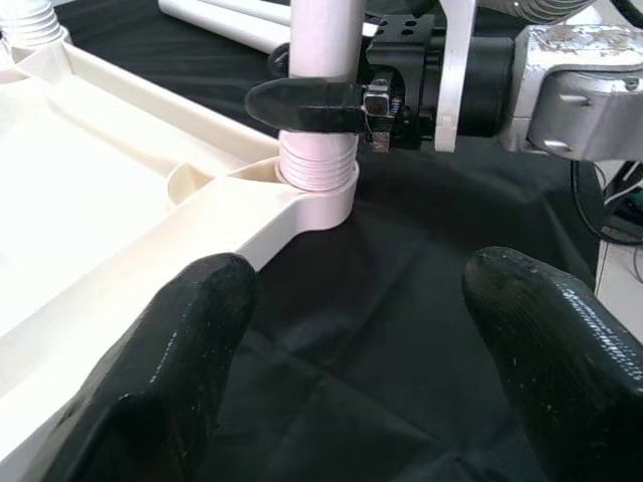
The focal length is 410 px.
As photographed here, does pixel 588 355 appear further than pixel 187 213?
No

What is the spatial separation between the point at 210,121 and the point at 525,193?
0.230 meters

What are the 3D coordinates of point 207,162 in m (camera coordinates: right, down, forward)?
(-0.077, -0.052, 0.275)

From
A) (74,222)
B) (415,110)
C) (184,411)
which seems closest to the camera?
(184,411)

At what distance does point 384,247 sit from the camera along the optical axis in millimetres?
270

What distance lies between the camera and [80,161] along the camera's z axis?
11.45 inches

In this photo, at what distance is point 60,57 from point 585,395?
40.9cm

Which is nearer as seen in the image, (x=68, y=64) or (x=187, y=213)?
(x=187, y=213)

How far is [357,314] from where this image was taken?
241mm

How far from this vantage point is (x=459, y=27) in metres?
0.174

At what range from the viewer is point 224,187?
246 millimetres

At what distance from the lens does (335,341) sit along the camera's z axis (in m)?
0.231

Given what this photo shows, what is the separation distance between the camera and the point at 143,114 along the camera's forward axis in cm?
31.0

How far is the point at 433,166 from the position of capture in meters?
0.319

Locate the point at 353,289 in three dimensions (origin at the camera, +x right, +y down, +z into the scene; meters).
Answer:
(0.018, 0.031, 0.252)

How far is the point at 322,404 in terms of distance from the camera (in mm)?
210

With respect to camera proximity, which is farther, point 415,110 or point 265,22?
point 265,22

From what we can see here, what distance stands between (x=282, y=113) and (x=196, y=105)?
10.8 cm

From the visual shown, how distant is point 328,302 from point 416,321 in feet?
0.172

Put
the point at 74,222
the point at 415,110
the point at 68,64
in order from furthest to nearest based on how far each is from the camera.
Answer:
the point at 68,64
the point at 74,222
the point at 415,110

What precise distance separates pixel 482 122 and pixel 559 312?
14.8cm

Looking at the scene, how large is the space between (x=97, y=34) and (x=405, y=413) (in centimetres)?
51.4

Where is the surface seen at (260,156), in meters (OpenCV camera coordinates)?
(-0.041, -0.055, 0.273)
